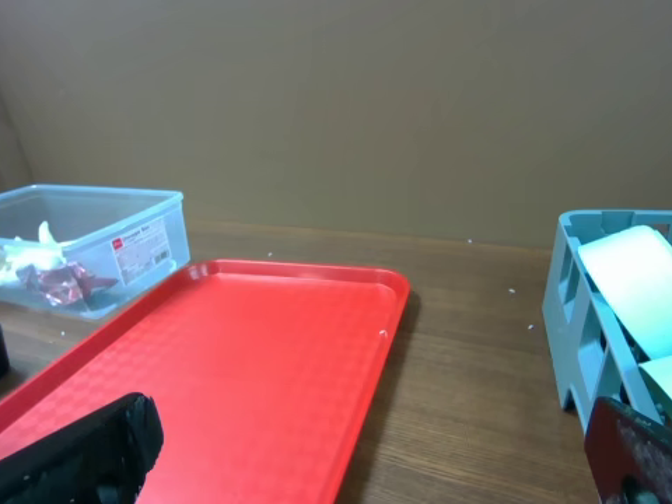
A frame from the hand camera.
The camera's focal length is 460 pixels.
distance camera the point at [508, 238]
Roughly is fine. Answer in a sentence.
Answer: The distance between the lens and the point at [508, 238] is 60cm.
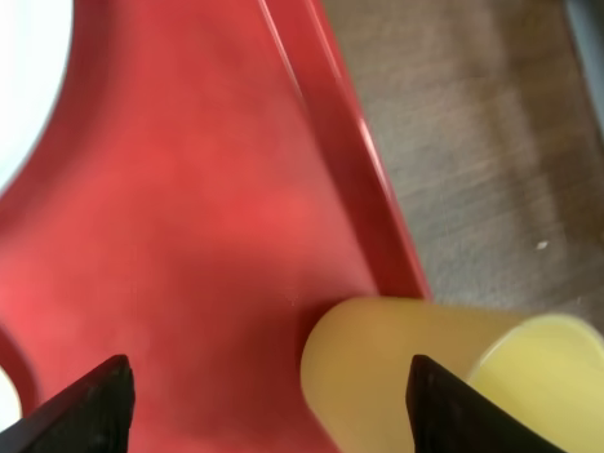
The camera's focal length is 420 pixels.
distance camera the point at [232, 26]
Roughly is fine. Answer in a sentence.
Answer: The distance between the lens and the point at [232, 26] is 16cm.
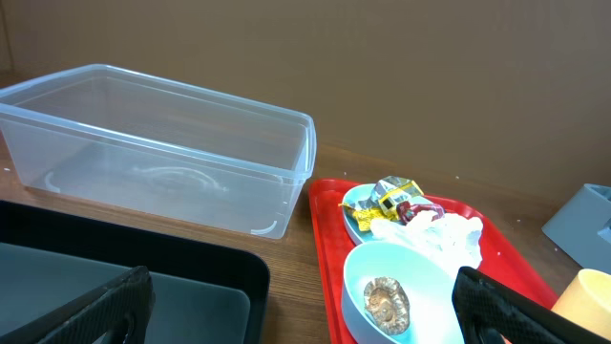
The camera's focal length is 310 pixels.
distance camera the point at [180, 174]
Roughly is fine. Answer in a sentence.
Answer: The distance between the lens and the point at [180, 174] is 31cm.
